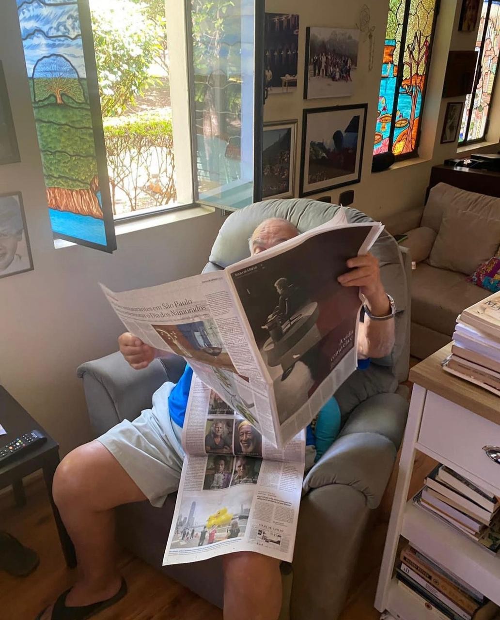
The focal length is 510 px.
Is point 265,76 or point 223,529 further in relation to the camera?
point 265,76

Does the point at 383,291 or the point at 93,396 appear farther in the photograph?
the point at 93,396

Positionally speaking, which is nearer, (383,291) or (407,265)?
(383,291)

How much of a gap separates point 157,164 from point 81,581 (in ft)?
5.19

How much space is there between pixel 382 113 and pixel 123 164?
1.91 m

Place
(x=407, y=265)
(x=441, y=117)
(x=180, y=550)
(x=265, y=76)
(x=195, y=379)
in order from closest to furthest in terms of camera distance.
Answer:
(x=180, y=550)
(x=195, y=379)
(x=407, y=265)
(x=265, y=76)
(x=441, y=117)

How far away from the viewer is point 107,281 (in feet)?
5.88

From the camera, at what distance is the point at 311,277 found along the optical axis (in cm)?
94

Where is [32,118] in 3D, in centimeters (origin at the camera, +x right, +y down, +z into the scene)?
(-61, -54, 142)

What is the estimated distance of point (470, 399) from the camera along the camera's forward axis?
940mm

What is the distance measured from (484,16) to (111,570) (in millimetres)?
4316

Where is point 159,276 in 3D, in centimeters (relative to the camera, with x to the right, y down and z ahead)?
(-35, -13, 196)

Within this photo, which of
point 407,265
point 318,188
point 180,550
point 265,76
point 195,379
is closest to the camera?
point 180,550

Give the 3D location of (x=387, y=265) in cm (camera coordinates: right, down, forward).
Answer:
(40, -13, 147)

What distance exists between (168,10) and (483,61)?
10.2 ft

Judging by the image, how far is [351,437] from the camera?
126 cm

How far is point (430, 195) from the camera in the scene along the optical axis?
120 inches

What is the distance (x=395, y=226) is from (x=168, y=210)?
1.53 metres

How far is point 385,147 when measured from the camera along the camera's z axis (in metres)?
3.35

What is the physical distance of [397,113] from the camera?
333 cm

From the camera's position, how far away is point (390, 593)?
1359 millimetres

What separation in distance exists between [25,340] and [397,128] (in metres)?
2.78

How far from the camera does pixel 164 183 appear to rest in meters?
2.20
